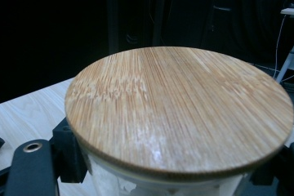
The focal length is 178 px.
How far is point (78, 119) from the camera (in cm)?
6.3
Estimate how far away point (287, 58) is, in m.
1.475
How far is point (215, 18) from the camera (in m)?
1.445
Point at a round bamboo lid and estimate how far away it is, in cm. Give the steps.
Pixel: (179, 110)
Opposite edges: (68, 121), (293, 121)
Size in the image = 293 - 68 = 225 px
Real size ≈ 7.9 cm
Distance from the camera = focal length × real size / size in the image = 178 × 7.9 / 225 = 6.2 cm
